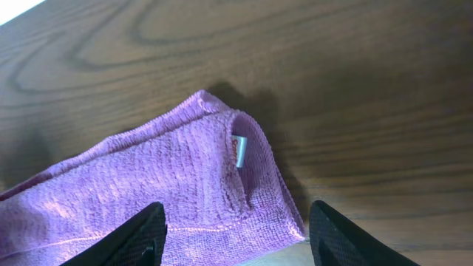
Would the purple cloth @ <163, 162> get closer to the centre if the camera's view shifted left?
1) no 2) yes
2

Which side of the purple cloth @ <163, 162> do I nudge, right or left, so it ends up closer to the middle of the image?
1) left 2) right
1

